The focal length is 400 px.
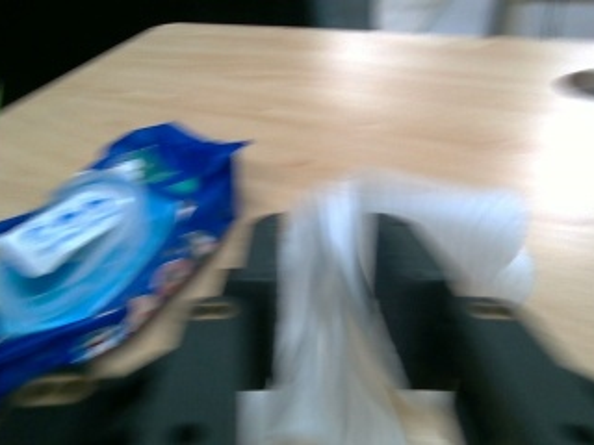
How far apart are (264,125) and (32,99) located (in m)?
0.31

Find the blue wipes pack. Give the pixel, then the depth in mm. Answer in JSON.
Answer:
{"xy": [78, 260], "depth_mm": 217}

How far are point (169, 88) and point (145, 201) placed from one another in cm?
23.5

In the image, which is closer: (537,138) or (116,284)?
(116,284)

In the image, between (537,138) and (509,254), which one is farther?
(537,138)

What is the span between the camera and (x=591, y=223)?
21.9 centimetres

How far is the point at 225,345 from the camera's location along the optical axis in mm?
63

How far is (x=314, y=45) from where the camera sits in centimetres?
45.3

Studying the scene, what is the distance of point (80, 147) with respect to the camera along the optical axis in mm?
363

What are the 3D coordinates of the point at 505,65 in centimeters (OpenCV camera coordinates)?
(18.5, -13.9, 35.6)

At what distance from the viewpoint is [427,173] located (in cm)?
26.7

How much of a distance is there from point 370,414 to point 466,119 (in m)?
0.23

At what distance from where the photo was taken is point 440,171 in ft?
0.87

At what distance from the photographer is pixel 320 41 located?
45.9 centimetres

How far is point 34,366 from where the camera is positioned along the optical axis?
0.18m

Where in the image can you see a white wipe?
[323,316]

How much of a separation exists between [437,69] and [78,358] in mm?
358

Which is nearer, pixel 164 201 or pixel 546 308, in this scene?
pixel 546 308

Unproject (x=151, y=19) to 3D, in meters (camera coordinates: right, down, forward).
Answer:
(-0.407, -0.569, 1.118)
